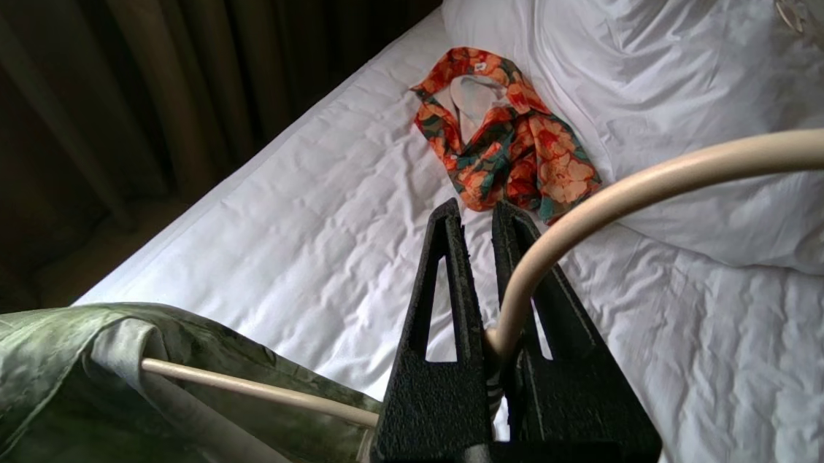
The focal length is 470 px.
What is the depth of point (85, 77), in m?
1.300
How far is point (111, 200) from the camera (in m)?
1.482
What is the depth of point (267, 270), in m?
0.725
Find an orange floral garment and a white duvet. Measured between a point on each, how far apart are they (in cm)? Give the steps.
Orange floral garment: at (520, 163), depth ≈ 81.0 cm
White duvet: at (757, 349), depth ≈ 73.2 cm
Offset across the image ≈ 47.0 cm
Depth offset = 81.0 - 73.2 = 7.8 cm
Distance = √(offset across the image² + depth offset²) = √(47.0² + 7.8²) = 47.6 cm
